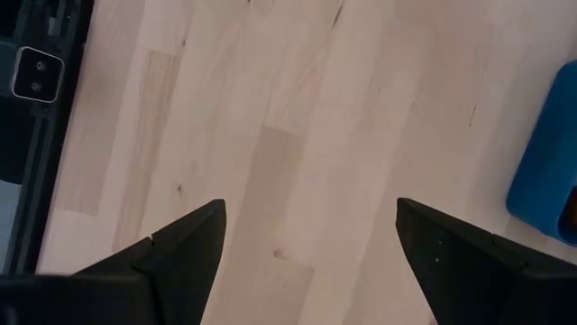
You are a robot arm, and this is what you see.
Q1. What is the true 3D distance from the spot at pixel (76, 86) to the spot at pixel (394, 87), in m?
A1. Just about 0.322 metres.

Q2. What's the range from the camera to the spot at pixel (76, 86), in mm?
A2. 291 millimetres or so.

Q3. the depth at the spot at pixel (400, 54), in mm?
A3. 295 millimetres.

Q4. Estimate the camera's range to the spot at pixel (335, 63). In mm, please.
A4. I'd say 294 millimetres.

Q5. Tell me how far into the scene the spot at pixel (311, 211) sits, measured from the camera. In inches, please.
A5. Estimated at 12.0 inches.

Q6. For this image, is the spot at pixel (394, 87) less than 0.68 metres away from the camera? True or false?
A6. true

